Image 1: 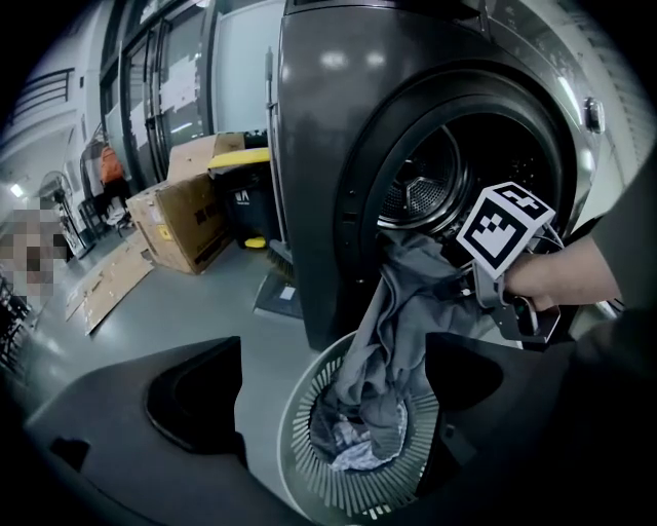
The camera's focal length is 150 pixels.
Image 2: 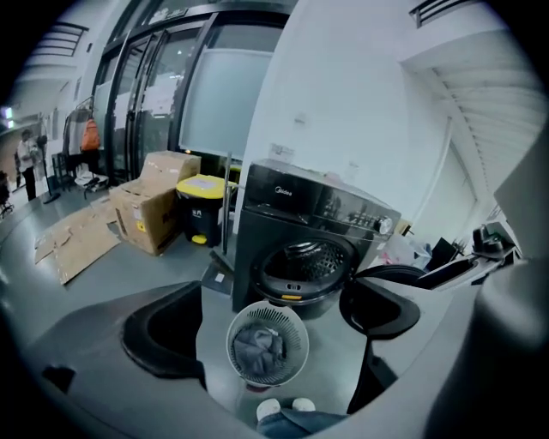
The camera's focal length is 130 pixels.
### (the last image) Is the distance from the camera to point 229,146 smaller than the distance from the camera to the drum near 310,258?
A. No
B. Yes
A

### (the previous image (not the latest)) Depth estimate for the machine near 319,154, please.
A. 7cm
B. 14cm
B

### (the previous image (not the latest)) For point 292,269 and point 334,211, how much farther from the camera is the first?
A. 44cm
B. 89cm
A

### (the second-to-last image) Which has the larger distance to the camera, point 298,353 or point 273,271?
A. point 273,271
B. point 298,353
A

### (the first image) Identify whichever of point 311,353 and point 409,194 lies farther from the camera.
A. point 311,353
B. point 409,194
B

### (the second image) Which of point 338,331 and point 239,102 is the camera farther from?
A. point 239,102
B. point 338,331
A

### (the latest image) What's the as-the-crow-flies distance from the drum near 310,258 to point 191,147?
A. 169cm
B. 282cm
A

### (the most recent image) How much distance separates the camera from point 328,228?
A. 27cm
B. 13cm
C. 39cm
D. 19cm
C

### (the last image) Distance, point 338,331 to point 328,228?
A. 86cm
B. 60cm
A

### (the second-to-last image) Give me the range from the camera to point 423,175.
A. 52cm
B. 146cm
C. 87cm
A

